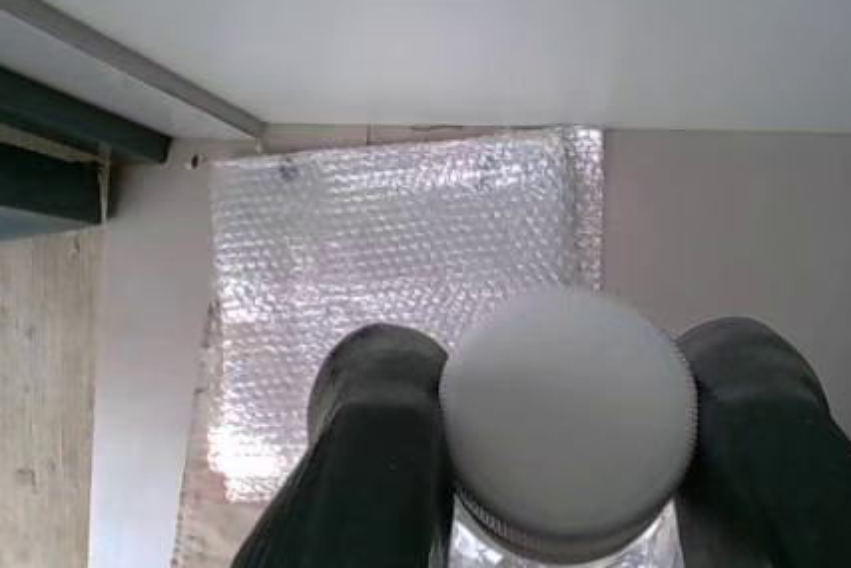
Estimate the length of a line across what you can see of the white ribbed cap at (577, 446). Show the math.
Actual size ≈ 2.8 cm
Edges: (544, 292), (601, 555)
Apparent size = √((601 - 544)² + (555 - 292)²) = 269 px
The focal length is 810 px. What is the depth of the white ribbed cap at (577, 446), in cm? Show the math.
Distance = focal length × actual size / apparent size = 810 × 2.8 / 269 = 8.4 cm
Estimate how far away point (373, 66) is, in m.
0.51
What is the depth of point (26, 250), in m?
0.80
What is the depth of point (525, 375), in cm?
8.2
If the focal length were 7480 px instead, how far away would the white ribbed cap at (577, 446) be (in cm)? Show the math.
Distance = focal length × actual size / apparent size = 7480 × 2.8 / 269 = 77.9 cm
